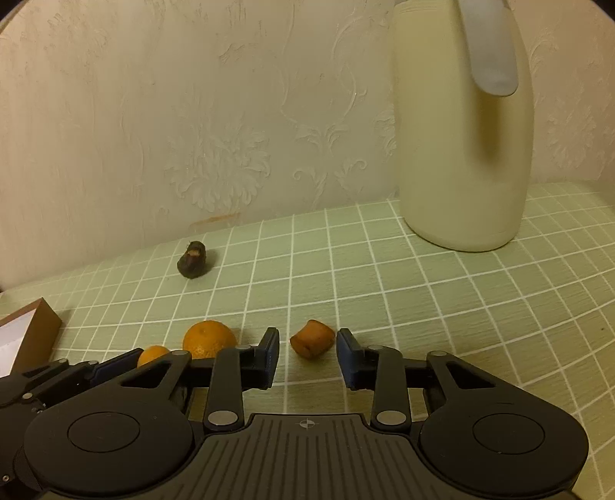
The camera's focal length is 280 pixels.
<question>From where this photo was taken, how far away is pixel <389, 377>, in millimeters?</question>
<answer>77 millimeters or so.</answer>
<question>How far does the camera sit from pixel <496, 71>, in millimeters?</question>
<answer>About 101 millimeters from the camera.</answer>
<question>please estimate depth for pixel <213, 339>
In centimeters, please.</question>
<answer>Approximately 18.0 centimeters.</answer>
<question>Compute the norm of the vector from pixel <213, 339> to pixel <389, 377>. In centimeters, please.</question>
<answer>Best guess: 13.6 centimeters.</answer>
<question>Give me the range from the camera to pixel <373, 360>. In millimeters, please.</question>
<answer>Estimated at 98 millimeters.</answer>
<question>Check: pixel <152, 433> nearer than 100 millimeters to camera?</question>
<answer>Yes.</answer>
